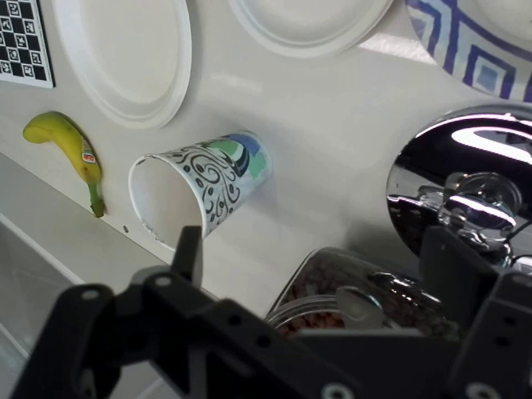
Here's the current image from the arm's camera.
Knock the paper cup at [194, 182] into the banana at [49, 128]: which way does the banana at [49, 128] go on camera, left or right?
left
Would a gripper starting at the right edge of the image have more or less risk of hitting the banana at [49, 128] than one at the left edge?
less
